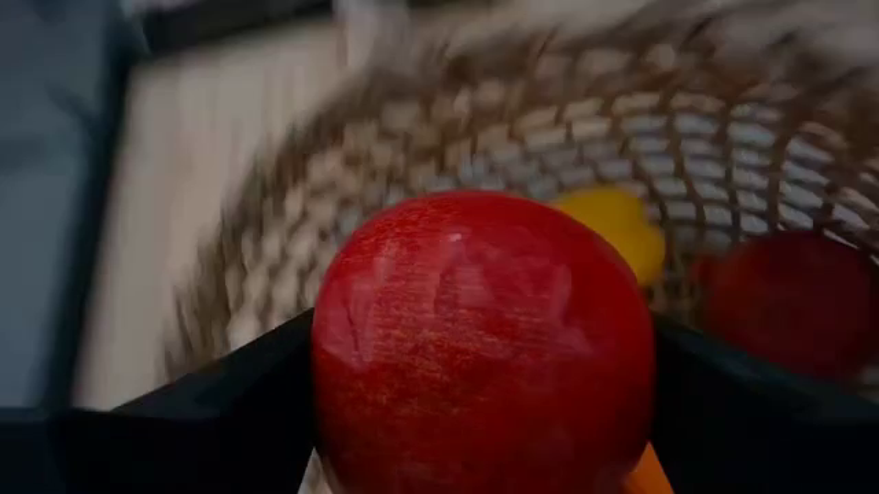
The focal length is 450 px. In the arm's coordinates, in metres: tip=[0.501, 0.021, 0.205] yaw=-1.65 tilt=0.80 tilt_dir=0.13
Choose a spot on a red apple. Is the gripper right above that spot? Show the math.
Red apple: at (481, 342)
Spot straight below the gripper: (484, 328)
Gap right in the image ≈ 0.003 m
Gap up in the image ≈ -0.010 m
Image right, in the arm's axes = (cos(yaw), sin(yaw)) = (cos(-1.65), sin(-1.65)) = (-0.079, -0.997)
Image up, in the arm's axes = (-sin(yaw), cos(yaw)) = (0.997, -0.079)
Move = gap right × image right + gap up × image up = 0.003 × (-0.079, -0.997) + (-0.010) × (0.997, -0.079) = (-0.010, -0.002) m
New position = tip + move = (0.501, 0.021) + (-0.010, -0.002) = (0.491, 0.019) m
Distance to move = √((-0.010)² + (-0.002)²) = 0.010 m
Lined up (within 0.02 m)? 0.010 < 0.02, so yes
